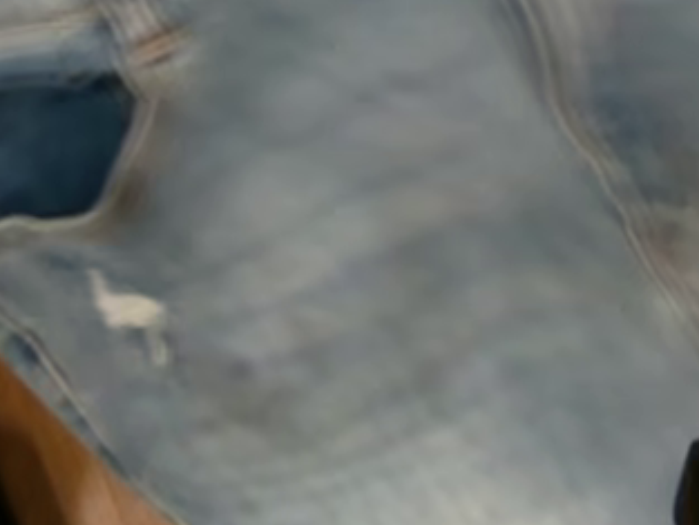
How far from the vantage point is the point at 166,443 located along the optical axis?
27.7 centimetres

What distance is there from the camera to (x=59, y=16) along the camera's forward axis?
0.643 ft

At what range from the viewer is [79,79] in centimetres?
20.5

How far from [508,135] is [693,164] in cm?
6.7

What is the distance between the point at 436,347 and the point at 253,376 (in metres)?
0.07

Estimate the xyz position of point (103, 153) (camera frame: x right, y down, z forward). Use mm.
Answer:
(-74, -33, 216)

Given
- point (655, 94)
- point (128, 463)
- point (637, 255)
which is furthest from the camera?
point (128, 463)

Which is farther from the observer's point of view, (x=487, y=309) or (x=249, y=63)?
(x=487, y=309)

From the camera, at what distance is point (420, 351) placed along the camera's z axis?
269mm

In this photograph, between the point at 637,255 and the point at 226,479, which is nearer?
the point at 637,255

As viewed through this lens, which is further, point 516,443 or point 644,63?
point 516,443

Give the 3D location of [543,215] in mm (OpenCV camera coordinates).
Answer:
(66, -16, 246)

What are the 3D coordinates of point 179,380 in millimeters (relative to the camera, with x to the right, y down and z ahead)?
(-61, 43, 263)

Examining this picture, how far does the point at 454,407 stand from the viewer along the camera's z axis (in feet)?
0.94

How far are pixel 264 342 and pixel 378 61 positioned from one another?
10.7 cm

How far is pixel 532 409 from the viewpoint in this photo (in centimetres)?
29.0

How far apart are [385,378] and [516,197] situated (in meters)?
0.08

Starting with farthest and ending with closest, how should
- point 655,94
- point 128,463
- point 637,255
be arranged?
point 128,463, point 637,255, point 655,94

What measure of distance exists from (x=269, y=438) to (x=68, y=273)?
3.92 inches

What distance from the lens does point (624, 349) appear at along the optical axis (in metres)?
0.28

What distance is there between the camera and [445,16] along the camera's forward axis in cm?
20.9

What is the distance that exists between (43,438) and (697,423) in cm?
26.0

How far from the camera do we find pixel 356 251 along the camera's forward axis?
245 mm
